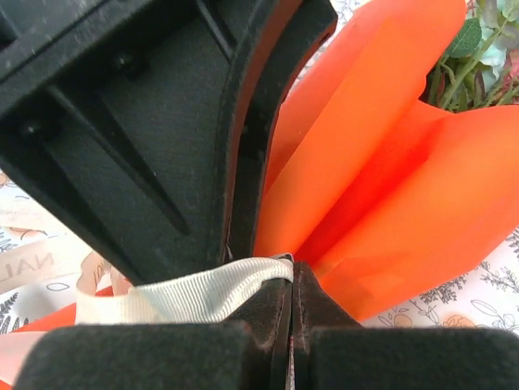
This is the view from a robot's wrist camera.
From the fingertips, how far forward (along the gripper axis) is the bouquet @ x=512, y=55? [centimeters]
24.0 cm from the fingertips.
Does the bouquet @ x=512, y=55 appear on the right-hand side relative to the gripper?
Yes.
